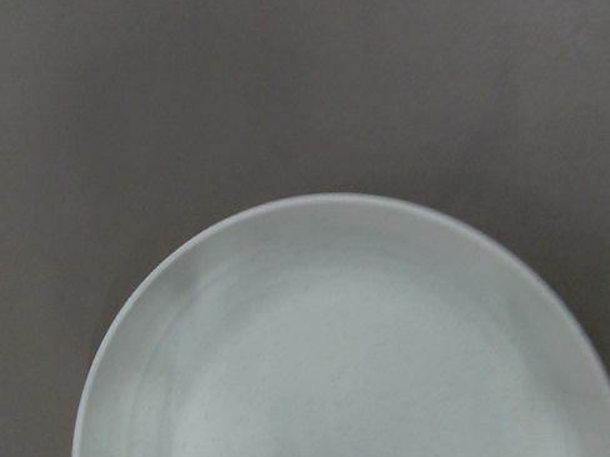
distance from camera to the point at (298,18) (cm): 25.4
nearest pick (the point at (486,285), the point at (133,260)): point at (486,285)
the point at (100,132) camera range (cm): 26.3
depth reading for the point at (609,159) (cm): 22.9
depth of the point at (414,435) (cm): 22.1
